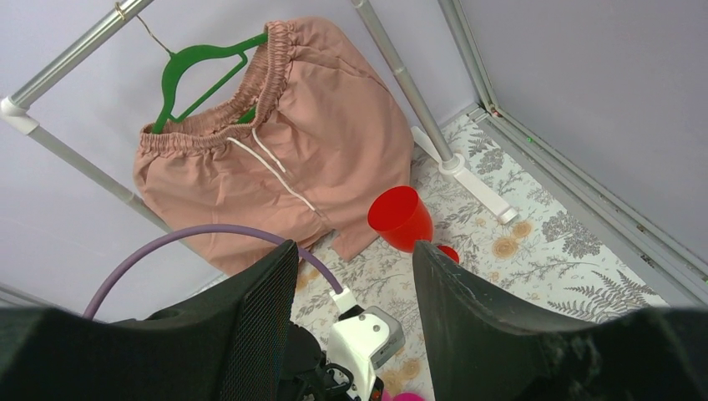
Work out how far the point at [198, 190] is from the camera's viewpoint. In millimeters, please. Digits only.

599

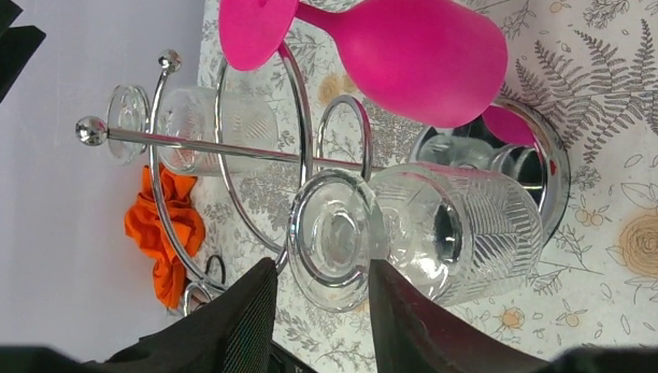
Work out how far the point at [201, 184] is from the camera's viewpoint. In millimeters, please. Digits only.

809

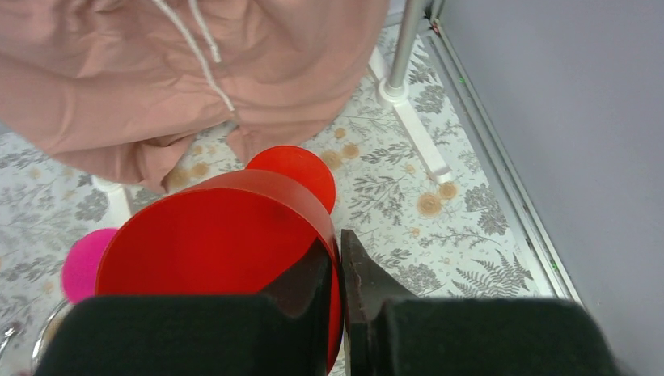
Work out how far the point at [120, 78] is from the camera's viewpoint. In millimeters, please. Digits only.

394

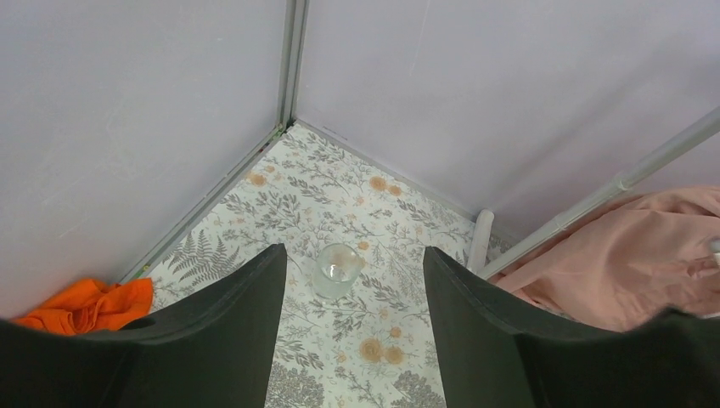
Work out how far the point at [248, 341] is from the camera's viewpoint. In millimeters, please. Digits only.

99

